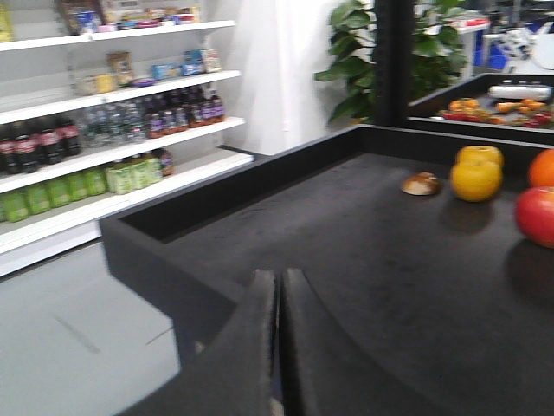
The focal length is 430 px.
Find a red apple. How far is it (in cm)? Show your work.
Location: (535, 203)
Edge pixels: (534, 187), (534, 241)
Size in pixels = 241 - 187 = 54 px
Actual size ≈ 7.9 cm
Distance from the camera = focal length * actual size / size in pixels = 430 * 7.9 / 54 = 62.9 cm
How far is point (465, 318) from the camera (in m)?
0.513
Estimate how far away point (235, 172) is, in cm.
85.2
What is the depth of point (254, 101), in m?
2.919
